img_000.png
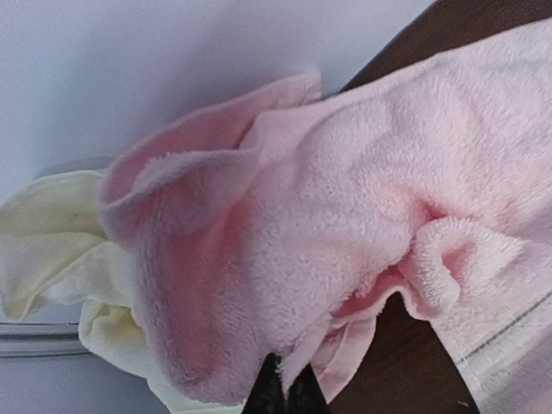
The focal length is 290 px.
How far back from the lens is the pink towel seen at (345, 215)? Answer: Depth: 11.3 centimetres.
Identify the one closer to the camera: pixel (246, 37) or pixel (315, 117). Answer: Pixel (246, 37), by the look of it.
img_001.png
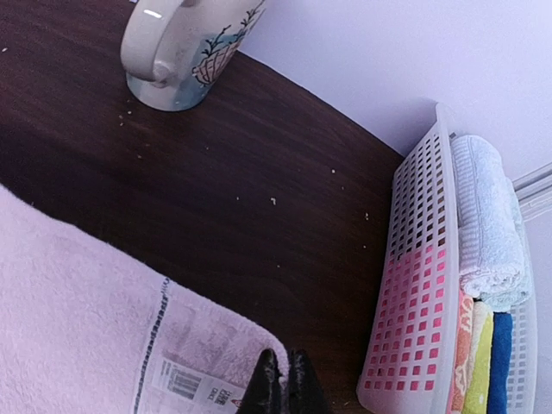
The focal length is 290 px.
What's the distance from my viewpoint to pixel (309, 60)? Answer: 29.0 centimetres.
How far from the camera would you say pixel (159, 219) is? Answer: Roughly 18.4 centimetres.
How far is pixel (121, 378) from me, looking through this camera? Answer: The depth is 12.6 centimetres.
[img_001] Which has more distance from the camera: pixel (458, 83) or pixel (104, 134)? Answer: Probably pixel (458, 83).
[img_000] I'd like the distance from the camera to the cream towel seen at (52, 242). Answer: Looks like 11.2 centimetres.
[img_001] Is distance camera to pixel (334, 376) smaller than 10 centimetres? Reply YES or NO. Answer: NO.
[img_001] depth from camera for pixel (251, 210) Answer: The camera is 22.5 centimetres from pixel (251, 210).
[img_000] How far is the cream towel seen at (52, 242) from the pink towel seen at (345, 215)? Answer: About 14.0 centimetres.
